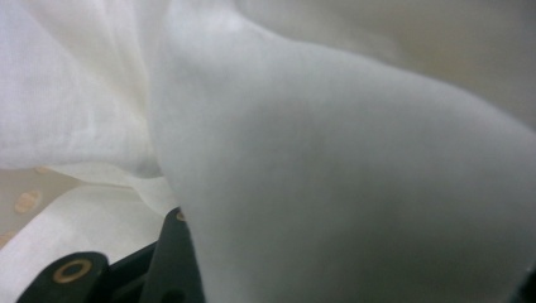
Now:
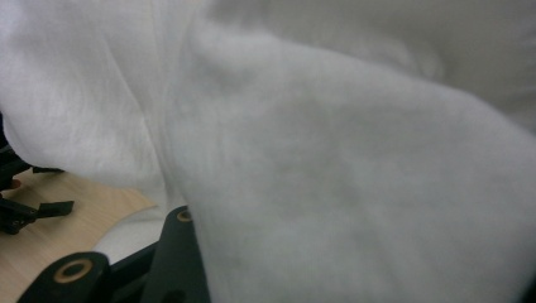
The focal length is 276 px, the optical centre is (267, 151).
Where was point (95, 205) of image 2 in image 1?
out of view
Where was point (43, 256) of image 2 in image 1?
out of view
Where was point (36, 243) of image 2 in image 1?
out of view
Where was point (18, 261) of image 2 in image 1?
out of view
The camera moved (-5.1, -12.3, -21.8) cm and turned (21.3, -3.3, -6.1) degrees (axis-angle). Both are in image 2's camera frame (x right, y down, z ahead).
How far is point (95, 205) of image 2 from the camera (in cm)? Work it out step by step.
In image 1: out of view, so can't triangulate
Depth by eye ≈ 40.6 cm
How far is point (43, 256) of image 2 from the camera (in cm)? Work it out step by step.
In image 1: out of view, so can't triangulate
Depth by eye ≈ 36.8 cm
